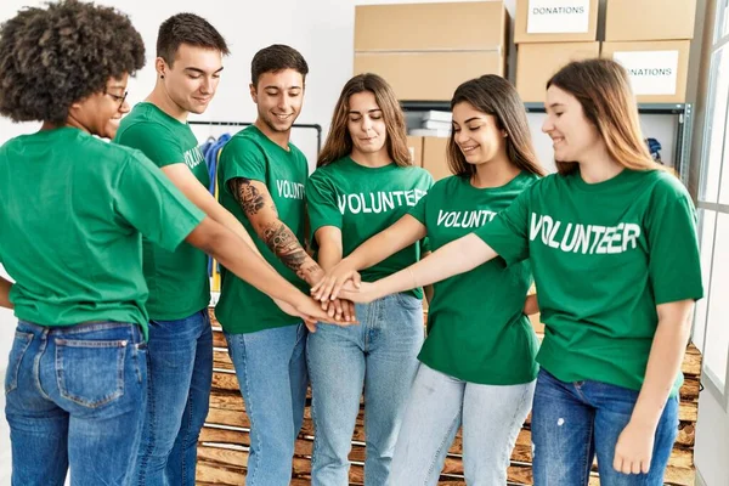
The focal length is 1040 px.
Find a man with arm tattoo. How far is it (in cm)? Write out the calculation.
Position in the image: (282, 246)
Edge pixels: (267, 482), (275, 45)
Apparent span = √((275 - 267)² + (482 - 45)²) = 437 px
Real span ≈ 118.7 cm
Distance from the camera = focal length × real span / apparent span = 1040 × 118.7 / 437 = 282.5 cm
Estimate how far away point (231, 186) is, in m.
2.83
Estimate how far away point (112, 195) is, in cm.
217.4
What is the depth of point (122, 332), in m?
2.23
